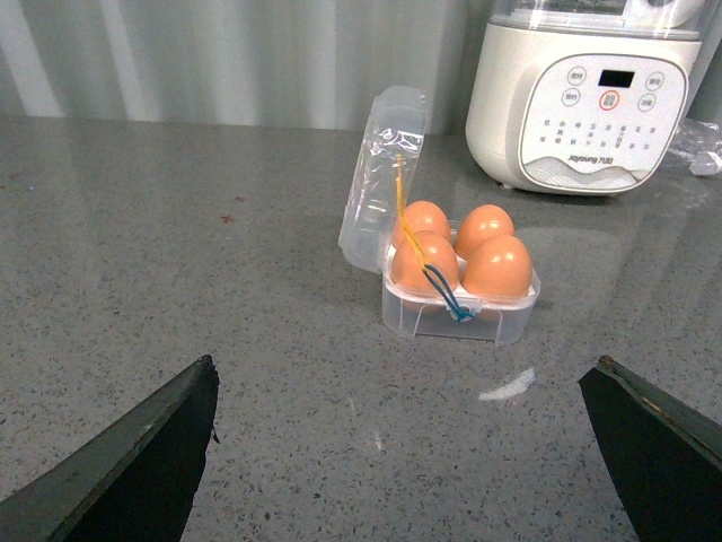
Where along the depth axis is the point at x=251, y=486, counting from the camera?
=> 0.195 meters
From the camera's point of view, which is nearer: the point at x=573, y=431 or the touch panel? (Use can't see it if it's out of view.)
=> The point at x=573, y=431
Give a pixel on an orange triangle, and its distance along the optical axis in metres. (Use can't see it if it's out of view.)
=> can't see it
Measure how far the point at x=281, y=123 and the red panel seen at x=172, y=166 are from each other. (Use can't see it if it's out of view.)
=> can't see it
